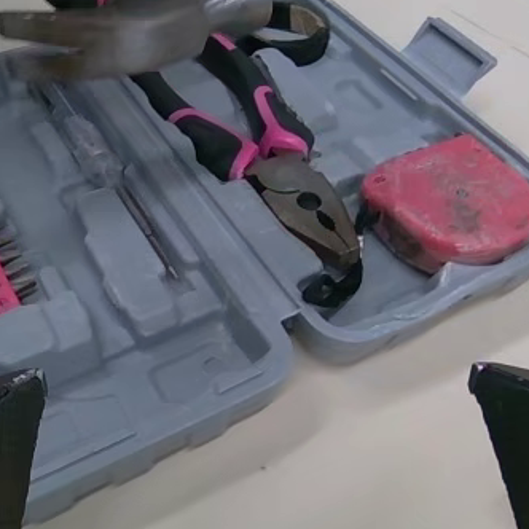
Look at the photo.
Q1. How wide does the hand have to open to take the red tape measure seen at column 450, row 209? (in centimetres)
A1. 6.0

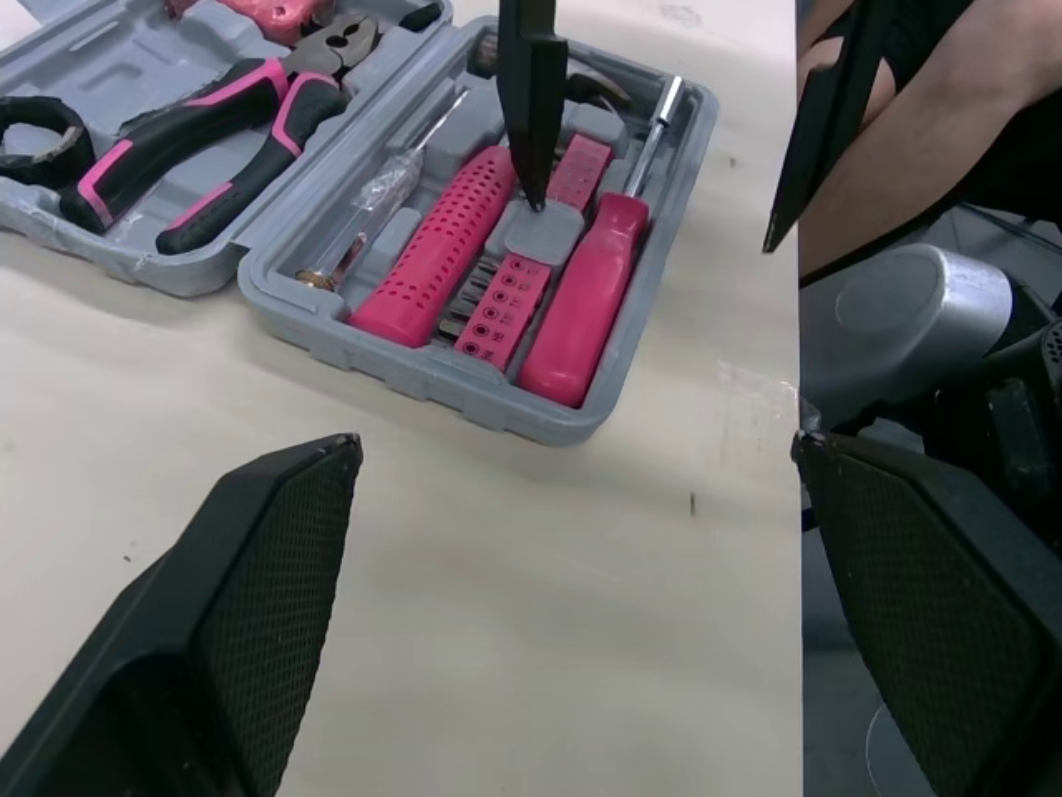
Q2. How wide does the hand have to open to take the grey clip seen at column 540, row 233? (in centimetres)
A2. 2.2

